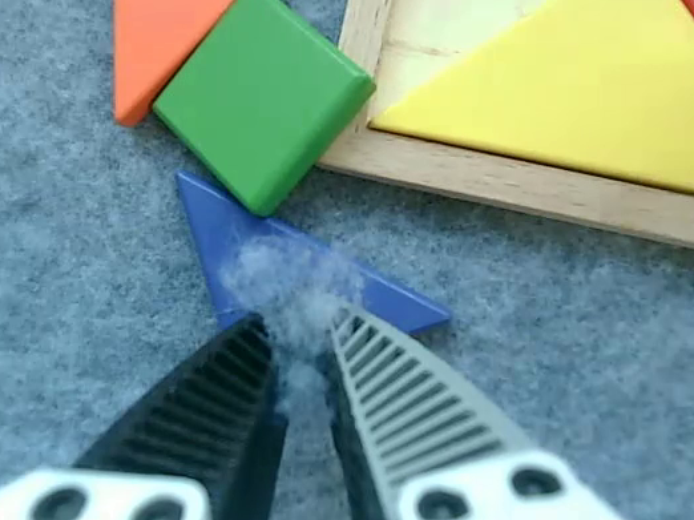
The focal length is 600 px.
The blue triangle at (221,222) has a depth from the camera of 124 millimeters.
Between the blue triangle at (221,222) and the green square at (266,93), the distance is 28 millimeters.
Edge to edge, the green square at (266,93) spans 35 millimeters.
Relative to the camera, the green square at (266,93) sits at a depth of 119 millimeters.
